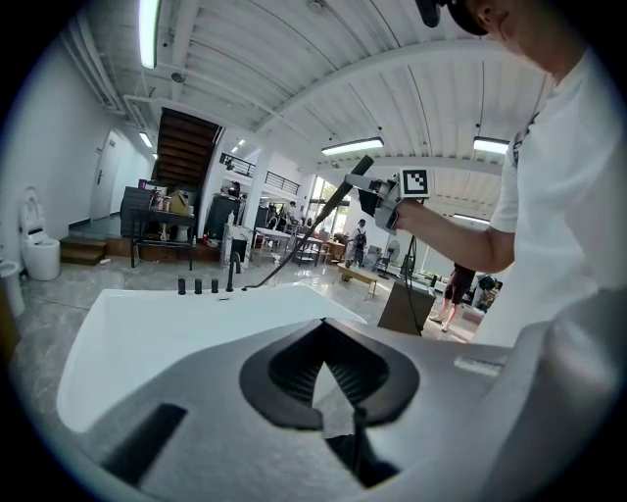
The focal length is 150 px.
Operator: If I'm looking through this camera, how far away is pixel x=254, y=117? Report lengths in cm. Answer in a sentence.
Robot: Relative to the camera, pixel x=254, y=117 sits at a depth of 214.8 cm.
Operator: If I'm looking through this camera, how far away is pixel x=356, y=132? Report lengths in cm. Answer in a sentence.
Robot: Relative to the camera, pixel x=356, y=132 sits at a depth of 217.4 cm.
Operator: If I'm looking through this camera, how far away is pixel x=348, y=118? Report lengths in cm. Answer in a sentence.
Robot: Relative to the camera, pixel x=348, y=118 sits at a depth of 184.4 cm.
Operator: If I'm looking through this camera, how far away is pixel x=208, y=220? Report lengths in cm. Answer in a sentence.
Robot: Relative to the camera, pixel x=208, y=220 sits at a depth of 277.6 cm.
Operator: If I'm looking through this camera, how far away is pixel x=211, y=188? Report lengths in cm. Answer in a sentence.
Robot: Relative to the camera, pixel x=211, y=188 sits at a depth of 253.0 cm.
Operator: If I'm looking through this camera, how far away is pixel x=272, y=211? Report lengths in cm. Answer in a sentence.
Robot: Relative to the camera, pixel x=272, y=211 sits at a depth of 390.7 cm.
